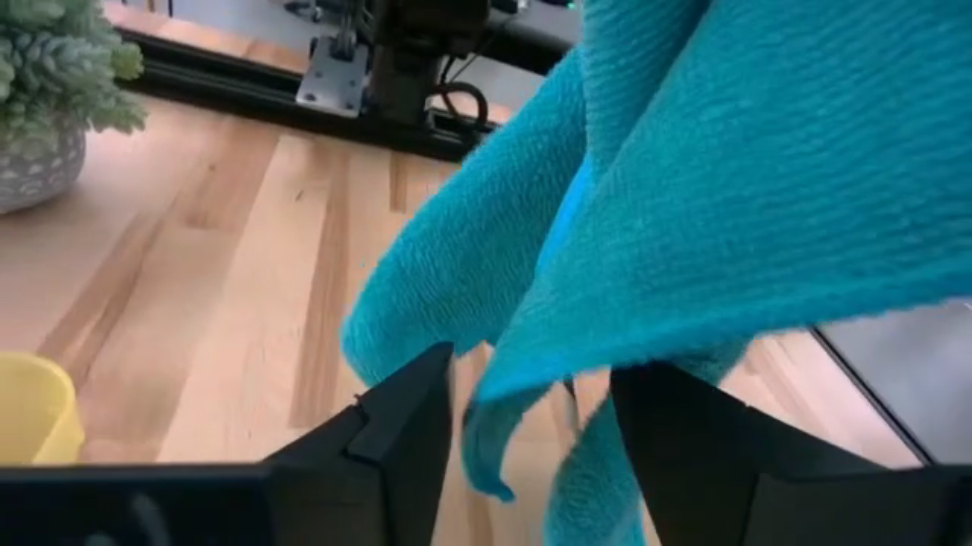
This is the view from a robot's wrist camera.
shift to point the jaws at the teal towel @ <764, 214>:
2.4 cm to the right, then 4.2 cm up
